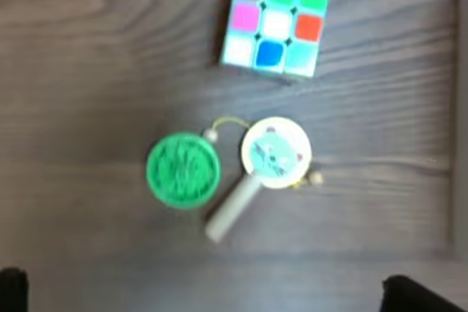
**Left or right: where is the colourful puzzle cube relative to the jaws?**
Right!

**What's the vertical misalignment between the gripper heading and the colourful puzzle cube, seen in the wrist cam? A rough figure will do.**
Move 0.04 m up.

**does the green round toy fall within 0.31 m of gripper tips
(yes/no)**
Yes

